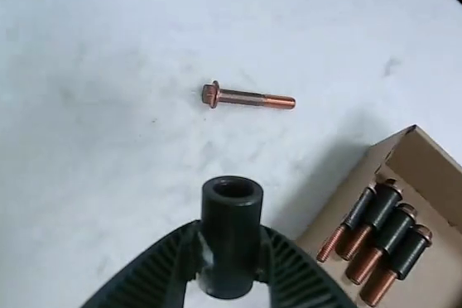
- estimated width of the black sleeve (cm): 2
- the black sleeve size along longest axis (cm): 4
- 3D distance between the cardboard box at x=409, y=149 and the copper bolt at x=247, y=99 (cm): 12
